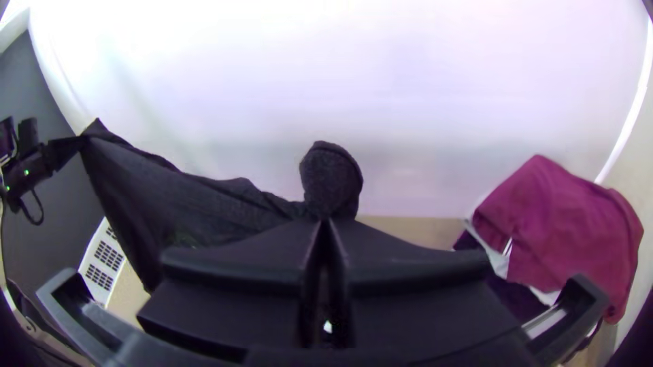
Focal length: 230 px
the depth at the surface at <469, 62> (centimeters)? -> About 30 cm from the camera.
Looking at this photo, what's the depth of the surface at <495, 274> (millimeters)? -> 216 mm.
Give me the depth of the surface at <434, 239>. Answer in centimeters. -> It's about 41 cm away.
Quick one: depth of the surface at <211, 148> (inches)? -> It's 24 in away.
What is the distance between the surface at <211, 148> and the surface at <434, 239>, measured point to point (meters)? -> Close to 0.60 m.
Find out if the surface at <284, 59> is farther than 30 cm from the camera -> Yes
